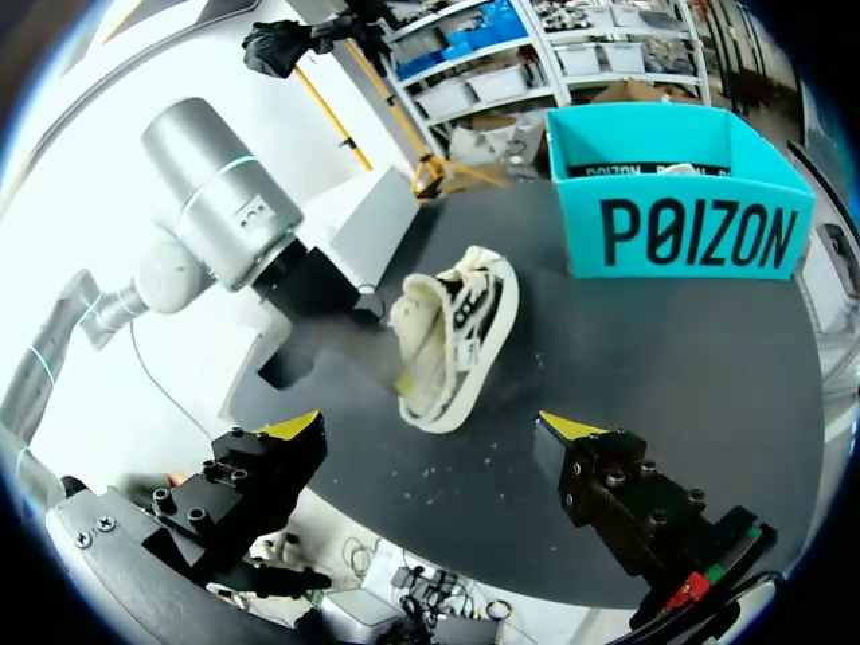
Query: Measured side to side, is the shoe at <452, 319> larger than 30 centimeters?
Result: No.
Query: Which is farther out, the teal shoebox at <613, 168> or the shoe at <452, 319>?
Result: teal shoebox
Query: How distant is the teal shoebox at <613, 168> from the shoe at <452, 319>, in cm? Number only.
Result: 45.3
